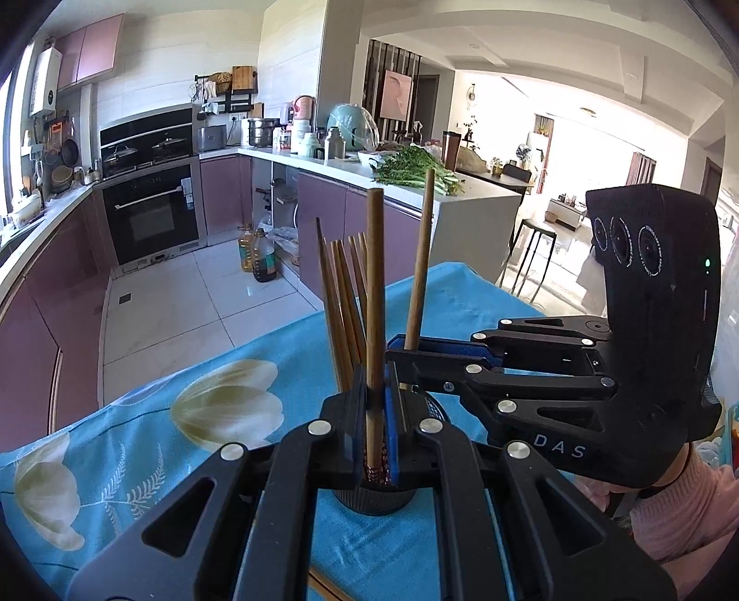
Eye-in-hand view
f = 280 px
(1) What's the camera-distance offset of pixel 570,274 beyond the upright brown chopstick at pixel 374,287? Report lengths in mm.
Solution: 2841
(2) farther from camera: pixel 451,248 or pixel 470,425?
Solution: pixel 451,248
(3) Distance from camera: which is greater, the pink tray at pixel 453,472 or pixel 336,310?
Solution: No pink tray in this image.
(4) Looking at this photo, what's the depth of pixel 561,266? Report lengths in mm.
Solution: 3108
